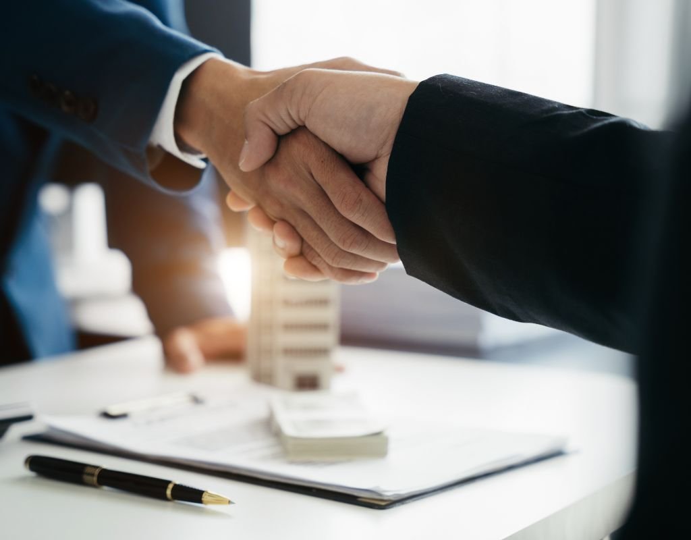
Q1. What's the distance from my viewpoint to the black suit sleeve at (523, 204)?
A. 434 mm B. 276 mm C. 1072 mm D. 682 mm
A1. D.

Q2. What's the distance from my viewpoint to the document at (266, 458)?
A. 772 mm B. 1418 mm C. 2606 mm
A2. A.

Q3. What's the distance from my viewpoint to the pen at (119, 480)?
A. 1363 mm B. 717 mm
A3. B.

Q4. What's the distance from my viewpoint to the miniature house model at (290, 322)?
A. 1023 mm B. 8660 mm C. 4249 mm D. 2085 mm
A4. A.

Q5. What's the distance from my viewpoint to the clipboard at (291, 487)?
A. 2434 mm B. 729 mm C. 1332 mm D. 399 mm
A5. B.

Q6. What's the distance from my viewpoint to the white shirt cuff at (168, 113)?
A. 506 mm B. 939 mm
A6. B.

